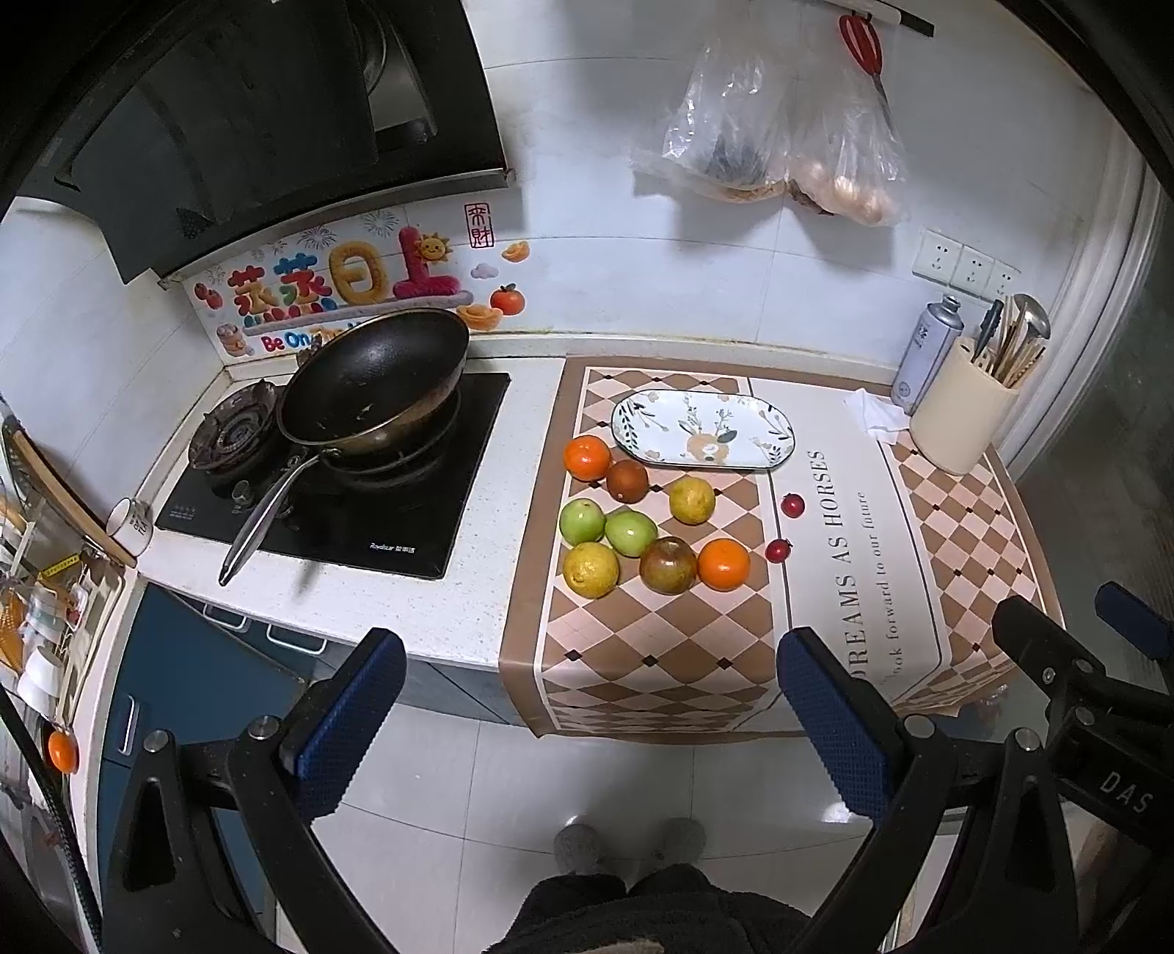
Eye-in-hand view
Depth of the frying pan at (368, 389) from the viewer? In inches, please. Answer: Depth: 25.9 inches.
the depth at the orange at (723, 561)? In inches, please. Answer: That's 19.0 inches.
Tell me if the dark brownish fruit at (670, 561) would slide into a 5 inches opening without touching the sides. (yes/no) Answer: Yes
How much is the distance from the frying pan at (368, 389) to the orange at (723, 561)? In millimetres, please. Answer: Roughly 596 millimetres.
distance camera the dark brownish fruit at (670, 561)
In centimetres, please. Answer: 47.6 centimetres or so.
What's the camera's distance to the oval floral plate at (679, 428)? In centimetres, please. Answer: Roughly 65.7 centimetres from the viewpoint.
